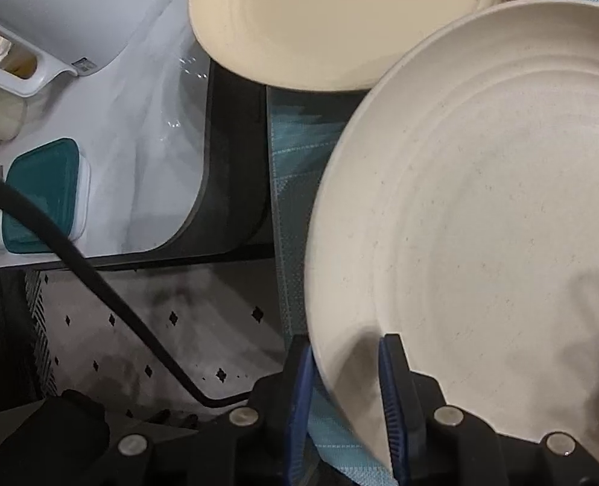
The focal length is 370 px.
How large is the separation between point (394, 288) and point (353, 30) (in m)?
0.136

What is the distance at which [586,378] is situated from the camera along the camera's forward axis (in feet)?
0.358

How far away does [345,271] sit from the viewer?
0.395 ft

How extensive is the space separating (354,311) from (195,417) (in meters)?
0.703

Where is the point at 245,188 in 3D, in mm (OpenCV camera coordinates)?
(-57, -57, 384)

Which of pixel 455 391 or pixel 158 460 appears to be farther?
pixel 455 391

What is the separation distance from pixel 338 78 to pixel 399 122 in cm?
6.3

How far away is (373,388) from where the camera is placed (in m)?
0.120

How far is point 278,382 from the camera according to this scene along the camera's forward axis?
9.2 centimetres

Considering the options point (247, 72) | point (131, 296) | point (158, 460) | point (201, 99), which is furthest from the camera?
point (131, 296)

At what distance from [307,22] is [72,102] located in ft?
1.129

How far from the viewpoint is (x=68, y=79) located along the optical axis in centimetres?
37.7

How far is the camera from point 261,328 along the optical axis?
653 millimetres

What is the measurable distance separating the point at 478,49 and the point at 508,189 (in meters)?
0.054

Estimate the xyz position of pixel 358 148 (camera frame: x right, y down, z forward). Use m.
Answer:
(0.018, -0.031, 0.116)

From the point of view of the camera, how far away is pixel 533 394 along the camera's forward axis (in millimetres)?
115

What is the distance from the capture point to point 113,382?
773mm

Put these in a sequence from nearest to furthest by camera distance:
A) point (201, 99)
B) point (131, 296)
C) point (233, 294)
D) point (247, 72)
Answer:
point (247, 72)
point (201, 99)
point (233, 294)
point (131, 296)

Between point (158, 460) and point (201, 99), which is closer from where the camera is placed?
point (158, 460)

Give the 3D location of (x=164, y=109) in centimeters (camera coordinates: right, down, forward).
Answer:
(-12.8, -12.3, 31.4)

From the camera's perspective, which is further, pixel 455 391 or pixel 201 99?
pixel 201 99

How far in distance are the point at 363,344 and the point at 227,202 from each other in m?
0.260

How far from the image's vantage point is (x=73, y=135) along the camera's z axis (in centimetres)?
36.0
